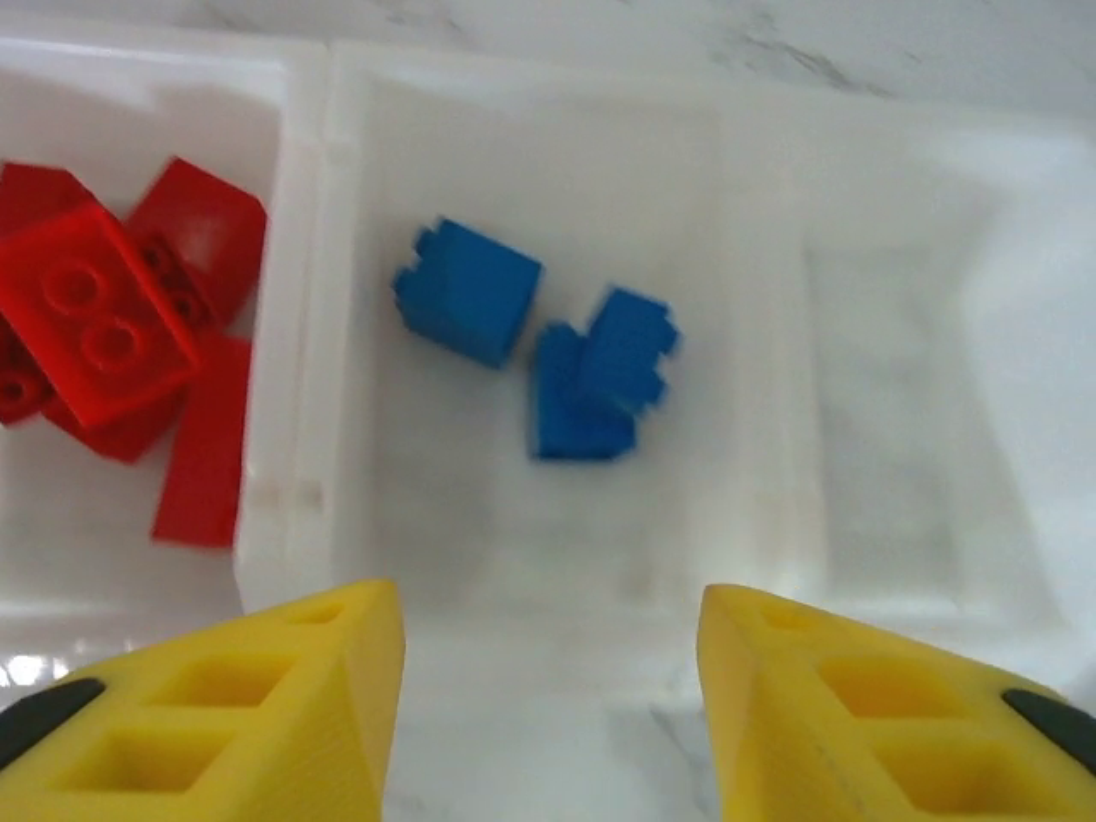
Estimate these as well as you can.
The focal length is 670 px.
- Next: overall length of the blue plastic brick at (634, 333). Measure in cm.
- 3.3 centimetres.
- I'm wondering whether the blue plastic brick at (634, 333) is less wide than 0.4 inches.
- No.
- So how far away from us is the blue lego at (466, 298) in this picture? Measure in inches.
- 7.7 inches.
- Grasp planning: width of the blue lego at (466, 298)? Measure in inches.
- 1.5 inches.
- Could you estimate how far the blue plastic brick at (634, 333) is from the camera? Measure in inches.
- 7.4 inches.
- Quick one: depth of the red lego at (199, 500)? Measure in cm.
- 19.4 centimetres.
